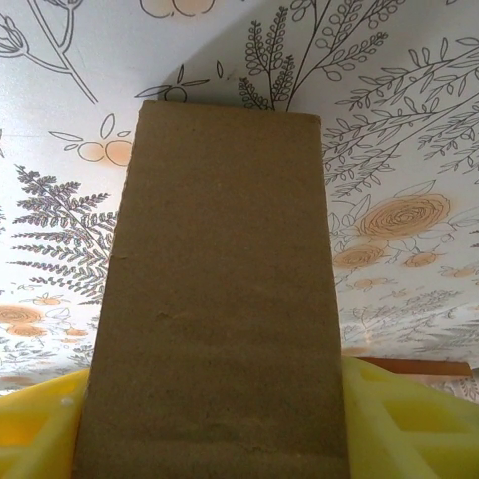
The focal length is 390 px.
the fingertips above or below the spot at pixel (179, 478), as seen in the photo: above
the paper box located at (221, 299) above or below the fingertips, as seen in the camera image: above
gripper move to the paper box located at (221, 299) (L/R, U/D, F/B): right 0.2 cm, then up 2.3 cm, then forward 0.1 cm
